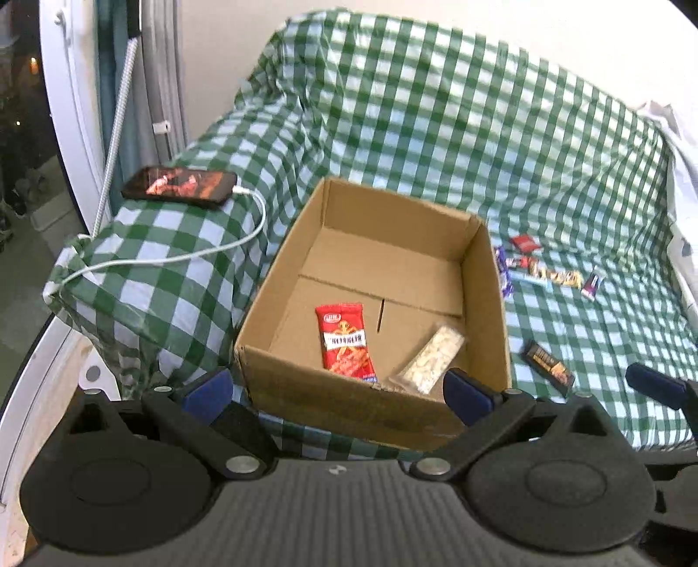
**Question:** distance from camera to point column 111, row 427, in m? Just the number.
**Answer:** 0.063

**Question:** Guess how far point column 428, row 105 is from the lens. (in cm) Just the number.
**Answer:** 65.5

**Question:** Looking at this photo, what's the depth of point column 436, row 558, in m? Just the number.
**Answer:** 0.035

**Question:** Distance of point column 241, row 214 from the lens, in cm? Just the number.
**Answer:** 42.8

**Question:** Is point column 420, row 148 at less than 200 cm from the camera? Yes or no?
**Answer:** Yes.

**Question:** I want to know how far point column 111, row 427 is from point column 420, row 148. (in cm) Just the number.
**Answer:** 79.4

